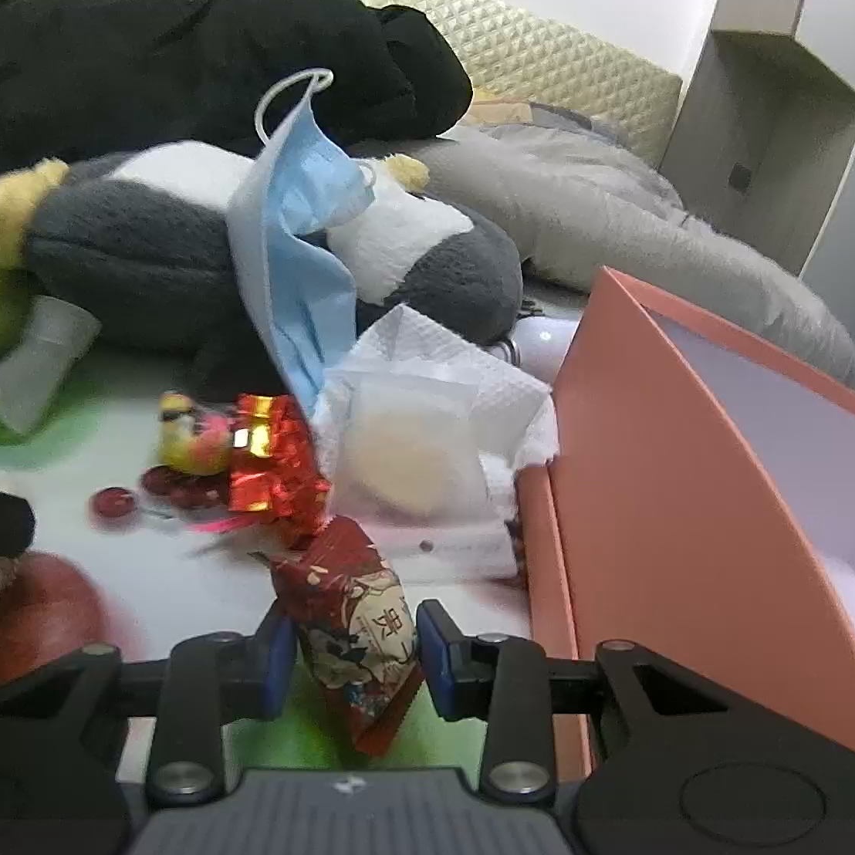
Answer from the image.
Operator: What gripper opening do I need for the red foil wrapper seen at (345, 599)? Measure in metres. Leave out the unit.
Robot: 0.027
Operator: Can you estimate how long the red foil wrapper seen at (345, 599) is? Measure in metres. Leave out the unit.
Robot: 0.052
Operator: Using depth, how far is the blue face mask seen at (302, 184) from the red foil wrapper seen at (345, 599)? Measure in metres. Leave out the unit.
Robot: 0.192
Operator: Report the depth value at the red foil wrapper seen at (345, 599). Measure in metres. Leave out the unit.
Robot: 0.131
